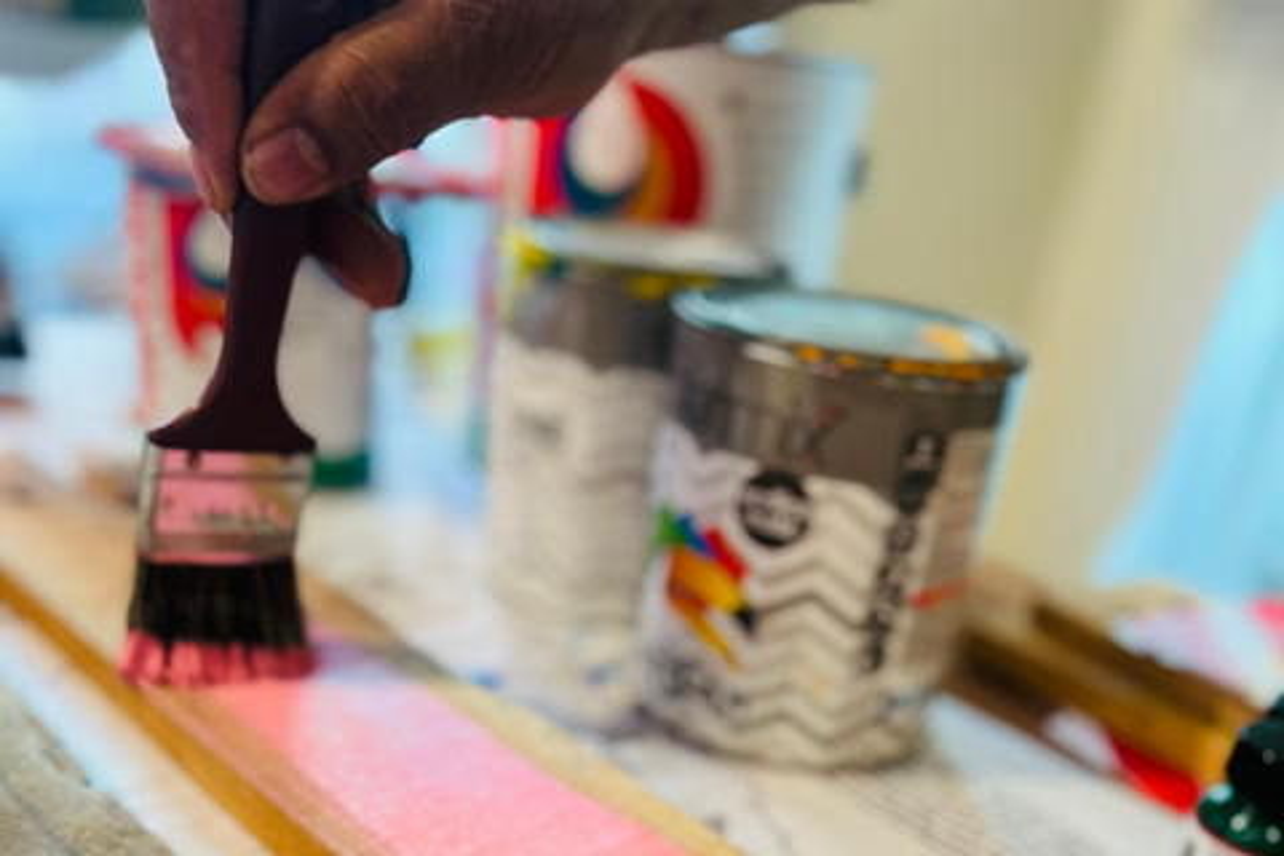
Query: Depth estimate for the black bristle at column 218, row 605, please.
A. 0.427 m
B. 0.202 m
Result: A. 0.427 m
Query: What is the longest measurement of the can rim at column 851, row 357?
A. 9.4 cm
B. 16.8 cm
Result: A. 9.4 cm
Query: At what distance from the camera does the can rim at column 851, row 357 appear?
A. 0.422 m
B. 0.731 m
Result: A. 0.422 m
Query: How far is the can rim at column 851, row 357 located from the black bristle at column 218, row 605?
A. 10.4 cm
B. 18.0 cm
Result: B. 18.0 cm
